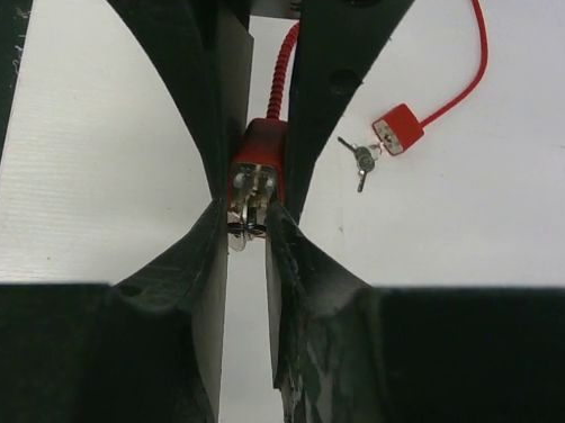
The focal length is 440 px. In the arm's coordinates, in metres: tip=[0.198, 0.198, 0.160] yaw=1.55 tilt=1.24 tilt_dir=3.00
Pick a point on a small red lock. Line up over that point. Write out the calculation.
Small red lock: pixel (398, 129)
Spot straight below the gripper: (247, 213)
Gap right in the image: about 0.176 m
Gap up in the image: about 0.111 m
Image right, in the arm's axes = (cos(yaw), sin(yaw)) = (cos(1.55), sin(1.55)) = (0.021, 1.000)
Image up, in the arm's axes = (-sin(yaw), cos(yaw)) = (-1.000, 0.021)
Move = gap right * image right + gap up * image up = 0.176 * (0.021, 1.000) + 0.111 * (-1.000, 0.021) = (-0.107, 0.178) m
New position = tip + move = (0.198, 0.198) + (-0.107, 0.178) = (0.091, 0.376) m
Length of the move = sqrt((-0.107)^2 + 0.178^2) = 0.208 m
Lined up to begin with (within 0.02 m)? 0.208 >= 0.02, so no
